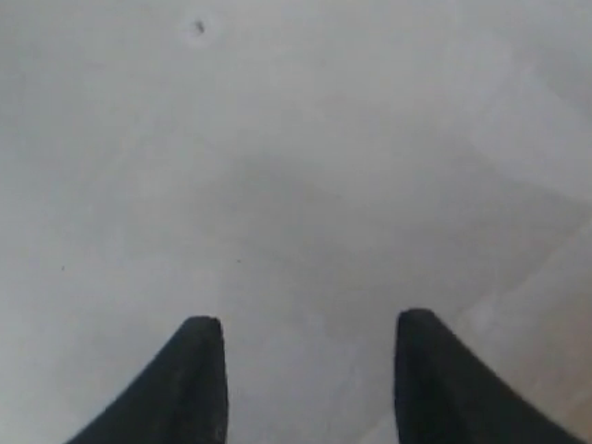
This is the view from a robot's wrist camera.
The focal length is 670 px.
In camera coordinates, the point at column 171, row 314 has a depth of 0.142 m.
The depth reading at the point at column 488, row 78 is 0.121 m.
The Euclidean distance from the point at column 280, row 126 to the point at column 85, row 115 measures 0.038 m.
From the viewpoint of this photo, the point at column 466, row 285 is 0.134 m away.
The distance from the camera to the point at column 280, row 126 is 0.127 m.
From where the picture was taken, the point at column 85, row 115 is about 0.130 m away.
